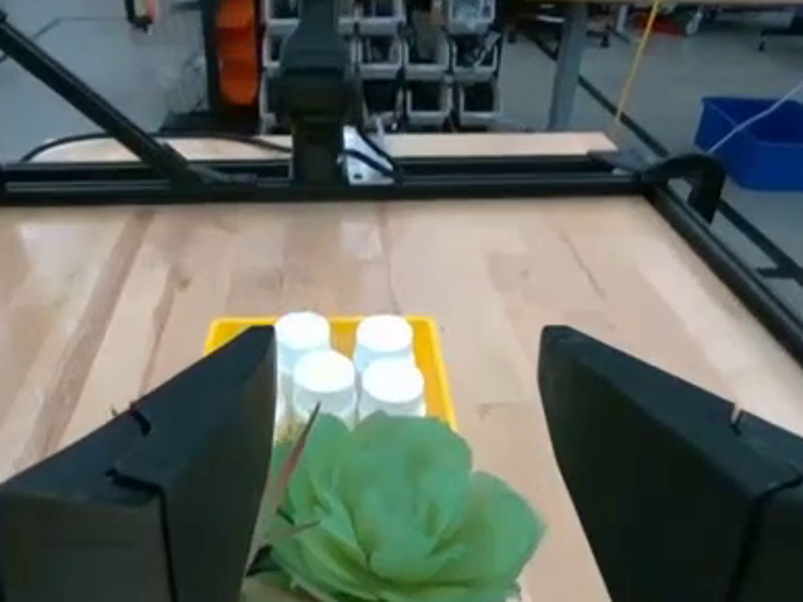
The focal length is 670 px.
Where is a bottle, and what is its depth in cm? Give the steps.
Position in the image: (325, 371)
Opposite edges: (295, 386), (355, 388)
Apparent size = √((355 − 295)² + (388 − 386)²) = 60 px
Physical size ≈ 3.5 cm
Distance from the camera = focal length × physical size / apparent size = 670 × 3.5 / 60 = 39.1 cm
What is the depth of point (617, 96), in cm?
334.5
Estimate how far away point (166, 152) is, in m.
0.702
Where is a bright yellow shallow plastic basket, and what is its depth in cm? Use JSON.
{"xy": [427, 336], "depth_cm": 46.3}
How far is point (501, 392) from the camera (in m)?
0.481
